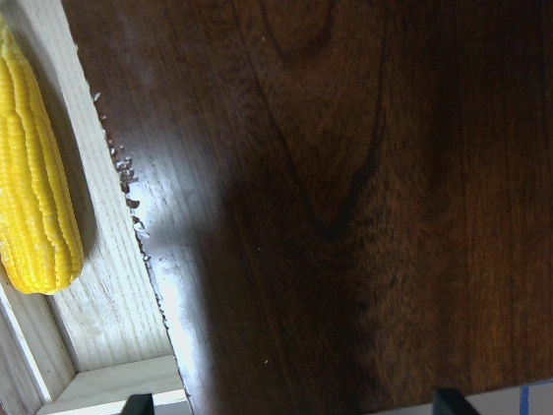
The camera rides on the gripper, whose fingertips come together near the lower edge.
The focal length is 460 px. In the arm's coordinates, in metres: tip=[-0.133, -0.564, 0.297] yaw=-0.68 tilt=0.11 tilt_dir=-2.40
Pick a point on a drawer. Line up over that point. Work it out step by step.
Drawer: pixel (60, 358)
Spot straight below the gripper: (280, 304)
Offset right in the picture ~ -0.188 m
Offset up in the picture ~ -0.095 m
Picture right, in the arm's axes = (cos(yaw), sin(yaw)) = (cos(-0.68), sin(-0.68)) = (0.778, -0.629)
Picture up, in the arm's axes = (-sin(yaw), cos(yaw)) = (0.629, 0.778)
Move = offset right * picture right + offset up * picture up = -0.188 * (0.778, -0.629) + (-0.095) * (0.629, 0.778) = (-0.206, 0.044) m
Target = tip + move = (-0.133, -0.564) + (-0.206, 0.044) = (-0.339, -0.520) m
Length of the move = sqrt((-0.206)**2 + 0.044**2) = 0.211 m
Lined up before moving (within 0.02 m)? 0.211 >= 0.02, so no
